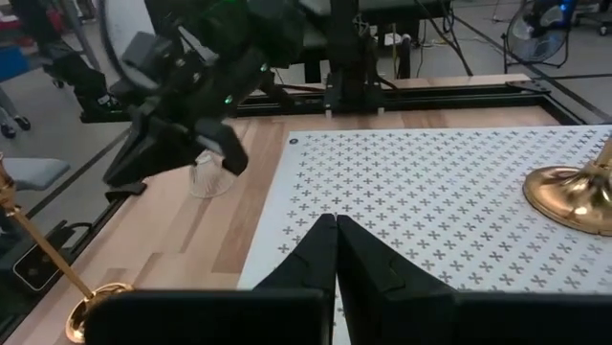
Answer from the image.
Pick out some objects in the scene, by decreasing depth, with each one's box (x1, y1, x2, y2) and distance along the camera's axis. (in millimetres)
1. black fan: [502, 0, 576, 67], 2916 mm
2. white patterned board: [239, 126, 612, 293], 222 mm
3. brass candlestick: [523, 138, 612, 236], 203 mm

